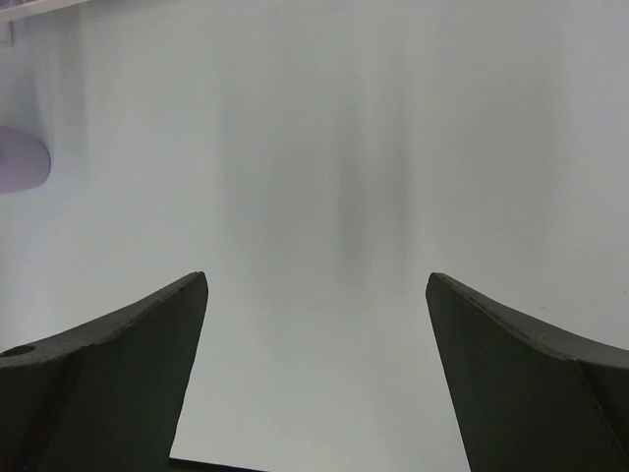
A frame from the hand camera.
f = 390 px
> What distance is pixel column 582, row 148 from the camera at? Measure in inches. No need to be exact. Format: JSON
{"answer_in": 11}
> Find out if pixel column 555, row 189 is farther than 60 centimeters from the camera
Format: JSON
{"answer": false}
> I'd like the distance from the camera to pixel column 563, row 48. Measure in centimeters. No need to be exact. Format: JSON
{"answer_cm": 27}
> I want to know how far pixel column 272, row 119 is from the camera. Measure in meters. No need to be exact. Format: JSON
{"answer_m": 0.33}
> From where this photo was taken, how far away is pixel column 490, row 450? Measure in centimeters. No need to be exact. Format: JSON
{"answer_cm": 10}
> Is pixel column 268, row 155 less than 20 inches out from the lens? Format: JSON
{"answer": true}
